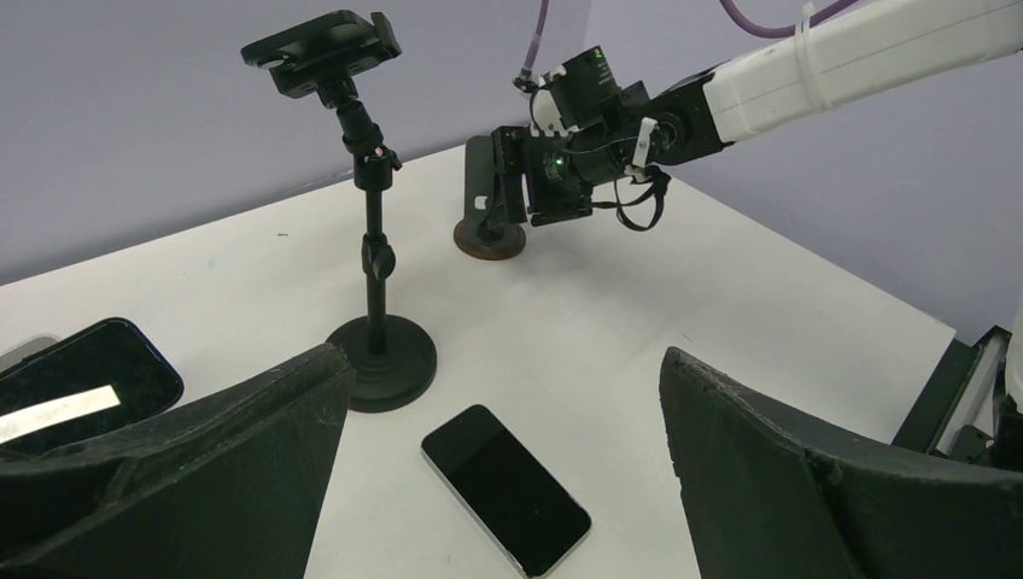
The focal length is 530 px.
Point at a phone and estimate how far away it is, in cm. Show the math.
Pixel: (527, 512)
Edges: (474, 517), (536, 459)
Size in the image = √((536 - 474)² + (517 - 459)²) = 85 px
Actual size ≈ 6.9 cm
Depth = focal length × actual size / size in the image = 530 × 6.9 / 85 = 43.0 cm
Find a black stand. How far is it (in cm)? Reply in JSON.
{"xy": [389, 346], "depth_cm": 50.4}
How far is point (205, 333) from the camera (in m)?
0.512
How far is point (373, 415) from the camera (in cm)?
46.7
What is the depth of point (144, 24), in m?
0.503
